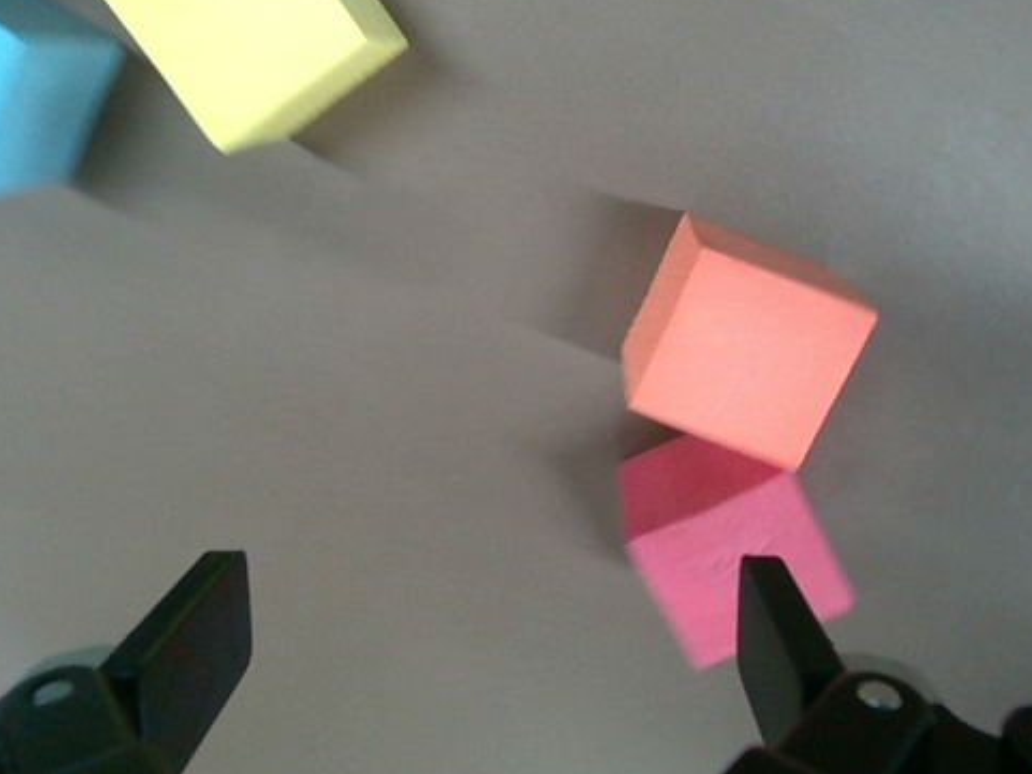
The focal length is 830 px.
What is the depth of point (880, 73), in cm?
30.1
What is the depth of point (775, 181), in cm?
31.3
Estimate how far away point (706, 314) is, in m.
0.27
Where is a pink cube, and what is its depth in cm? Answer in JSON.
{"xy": [702, 504], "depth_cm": 29.0}
